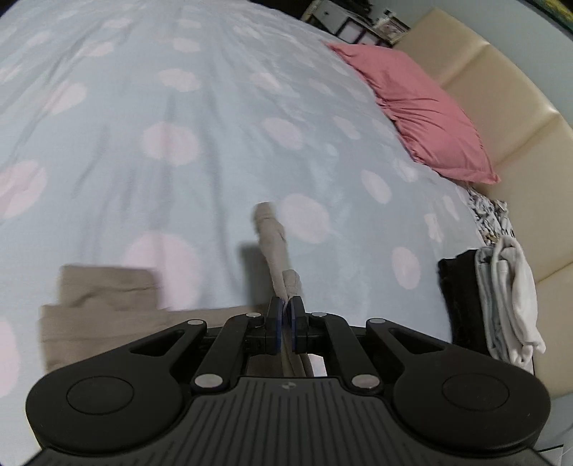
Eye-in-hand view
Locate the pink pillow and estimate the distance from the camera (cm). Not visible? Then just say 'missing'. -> (x=423, y=111), 63.1 centimeters
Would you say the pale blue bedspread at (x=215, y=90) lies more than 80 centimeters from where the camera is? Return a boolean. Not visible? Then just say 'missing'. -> False
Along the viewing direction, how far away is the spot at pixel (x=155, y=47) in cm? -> 32.8 centimeters
